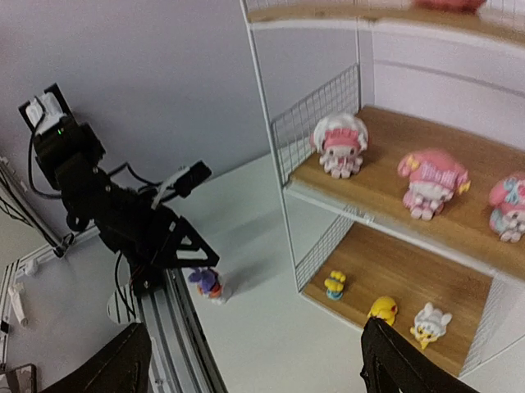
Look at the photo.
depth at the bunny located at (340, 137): 23.9 cm
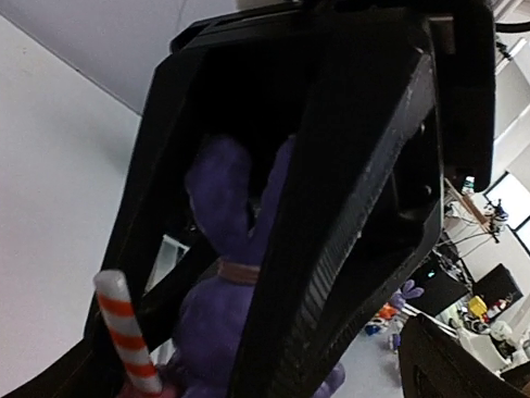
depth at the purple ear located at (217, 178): 8.0 cm
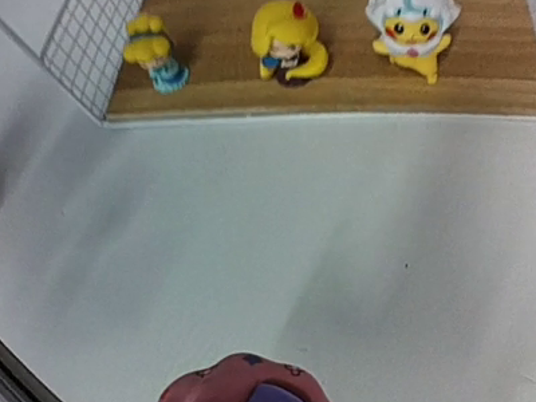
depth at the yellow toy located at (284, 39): 22.7 cm
